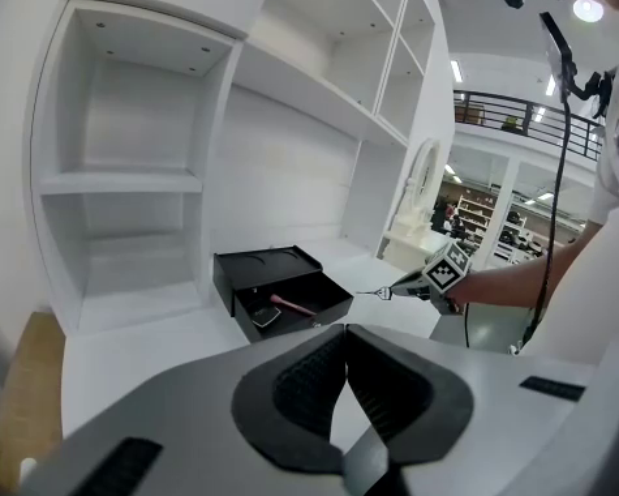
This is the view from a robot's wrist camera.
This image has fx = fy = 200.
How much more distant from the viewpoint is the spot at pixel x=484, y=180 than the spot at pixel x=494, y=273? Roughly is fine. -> 310 centimetres
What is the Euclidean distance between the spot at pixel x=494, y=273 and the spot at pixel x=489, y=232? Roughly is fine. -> 384 centimetres
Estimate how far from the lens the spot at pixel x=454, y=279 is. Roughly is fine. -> 33 centimetres
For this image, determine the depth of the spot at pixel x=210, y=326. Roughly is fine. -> 37 centimetres
